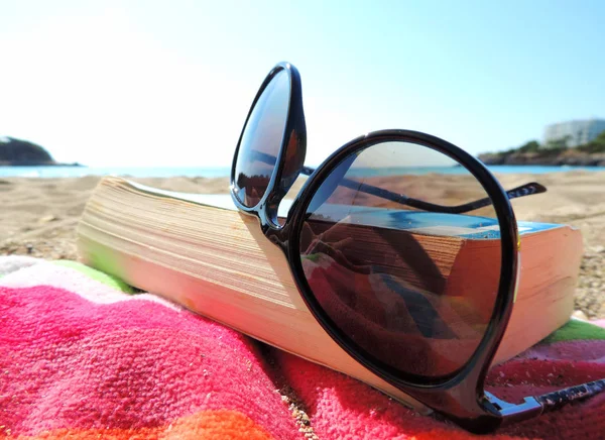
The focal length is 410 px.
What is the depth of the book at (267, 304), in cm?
12.3
